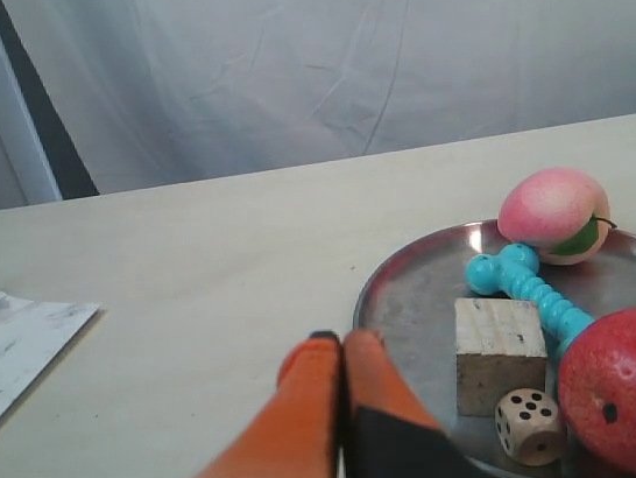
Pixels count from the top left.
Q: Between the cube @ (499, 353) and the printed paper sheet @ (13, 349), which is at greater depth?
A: I think the printed paper sheet.
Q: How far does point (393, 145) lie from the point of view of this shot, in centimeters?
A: I'd estimate 87.2 cm.
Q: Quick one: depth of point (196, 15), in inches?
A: Point (196, 15) sits about 29.1 in away.
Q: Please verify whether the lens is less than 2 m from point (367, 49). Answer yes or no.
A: yes
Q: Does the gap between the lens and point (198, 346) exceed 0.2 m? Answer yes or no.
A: yes
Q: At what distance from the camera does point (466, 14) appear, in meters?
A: Depth: 0.783 m.
